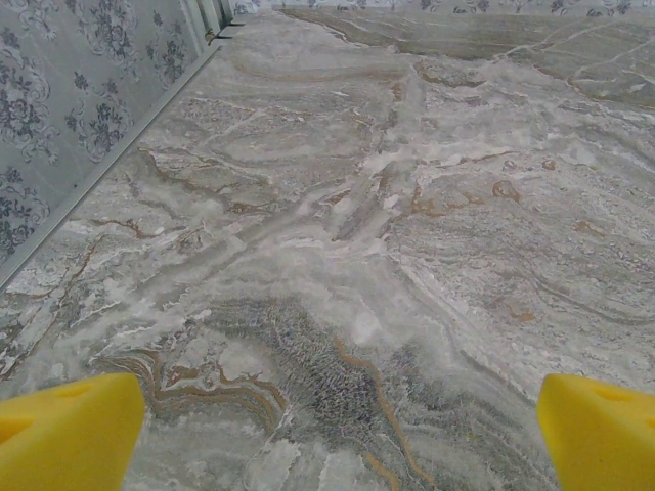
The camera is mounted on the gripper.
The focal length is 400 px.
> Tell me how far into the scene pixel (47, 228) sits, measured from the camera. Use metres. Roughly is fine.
Around 0.29 m.
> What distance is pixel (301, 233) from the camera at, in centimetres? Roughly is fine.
Estimated at 21 cm.
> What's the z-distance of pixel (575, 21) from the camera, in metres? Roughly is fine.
0.33 m or so.
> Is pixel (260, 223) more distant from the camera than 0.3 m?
no
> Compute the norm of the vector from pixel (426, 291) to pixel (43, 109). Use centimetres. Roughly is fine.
Straight line: 30 cm.
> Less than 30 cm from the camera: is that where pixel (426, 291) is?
yes
